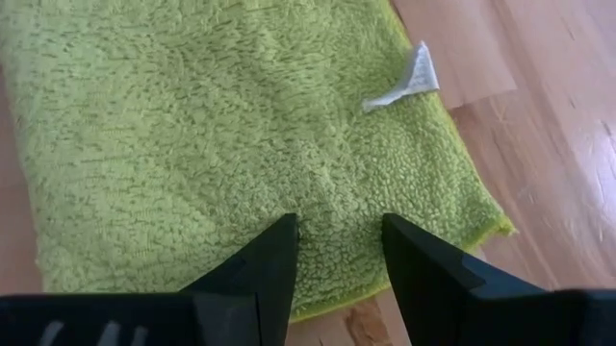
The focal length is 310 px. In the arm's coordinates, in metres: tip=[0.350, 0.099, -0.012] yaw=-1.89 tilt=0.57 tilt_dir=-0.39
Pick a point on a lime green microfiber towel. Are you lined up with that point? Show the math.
Lime green microfiber towel: pixel (197, 133)
Going straight down, the gripper lands at: (339, 227)
Offset right in the picture ≈ -0.051 m
Offset up in the picture ≈ 0.033 m
Picture right, in the arm's axes = (cos(yaw), sin(yaw)) = (cos(-1.89), sin(-1.89)) = (-0.314, -0.949)
Picture up, in the arm's axes = (-sin(yaw), cos(yaw)) = (0.949, -0.314)
Move = offset right * picture right + offset up * picture up = -0.051 * (-0.314, -0.949) + 0.033 * (0.949, -0.314) = (0.047, 0.038) m
New position = tip + move = (0.350, 0.099) + (0.047, 0.038) = (0.397, 0.137) m
Length of the move = sqrt(0.047^2 + 0.038^2) = 0.060 m
Lined up (within 0.02 m)? 0.060 >= 0.02, so no
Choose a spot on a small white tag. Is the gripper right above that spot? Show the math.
Small white tag: pixel (418, 81)
Going straight down, the gripper lands at: (339, 227)
Offset right in the picture ≈ 0.032 m
Offset up in the picture ≈ 0.056 m
Picture right, in the arm's axes = (cos(yaw), sin(yaw)) = (cos(-1.89), sin(-1.89)) = (-0.314, -0.949)
Picture up, in the arm's axes = (-sin(yaw), cos(yaw)) = (0.949, -0.314)
Move = offset right * picture right + offset up * picture up = 0.032 * (-0.314, -0.949) + 0.056 * (0.949, -0.314) = (0.043, -0.048) m
New position = tip + move = (0.350, 0.099) + (0.043, -0.048) = (0.393, 0.051) m
Length of the move = sqrt(0.043^2 + (-0.048)^2) = 0.064 m
Lined up (within 0.02 m)? 0.064 >= 0.02, so no
